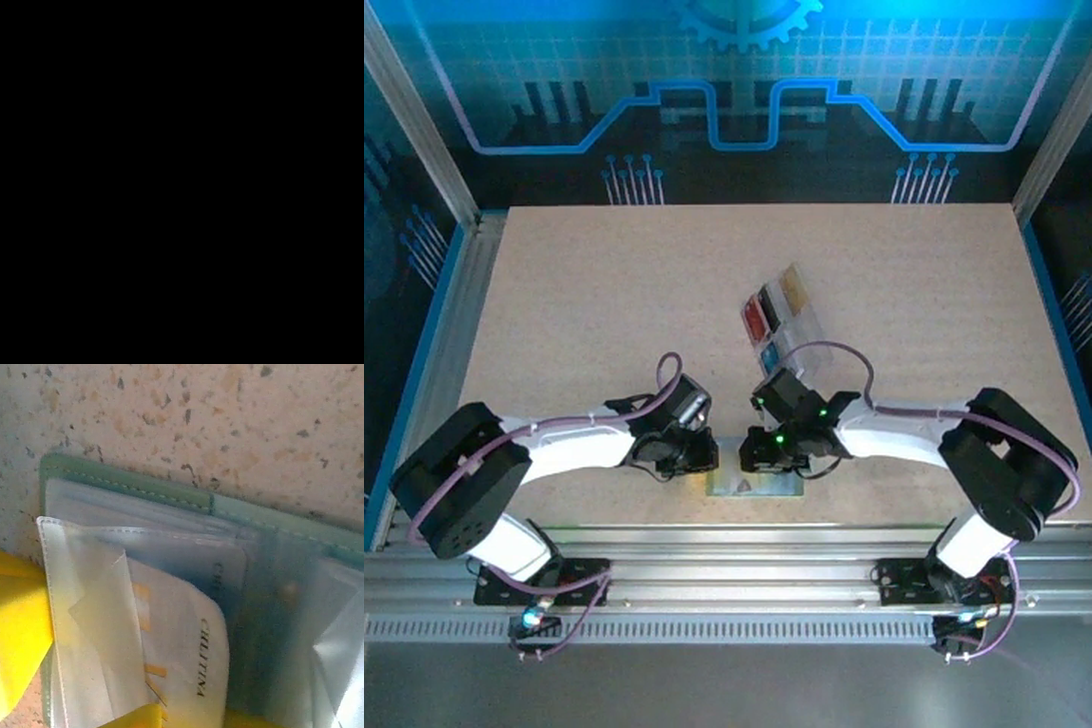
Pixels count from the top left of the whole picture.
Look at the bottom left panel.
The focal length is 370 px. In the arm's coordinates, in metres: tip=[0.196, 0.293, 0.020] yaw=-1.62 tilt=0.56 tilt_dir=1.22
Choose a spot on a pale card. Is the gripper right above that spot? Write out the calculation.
Pale card: at (188, 642)
Spot straight below the gripper: (190, 726)
Offset right in the picture: about 0.000 m
Offset up in the picture: about 0.023 m
Picture right, in the arm's axes = (cos(yaw), sin(yaw)) = (cos(-1.62), sin(-1.62)) = (-0.049, -0.999)
Picture up, in the arm's axes = (-sin(yaw), cos(yaw)) = (0.999, -0.049)
Move = offset right * picture right + offset up * picture up = 0.000 * (-0.049, -0.999) + 0.023 * (0.999, -0.049) = (0.023, -0.001) m
Target = tip + move = (0.196, 0.293) + (0.023, -0.001) = (0.219, 0.292) m
Distance to move = sqrt(0.023^2 + (-0.001)^2) = 0.023 m
Lined up (within 0.02 m)? 0.023 >= 0.02, so no
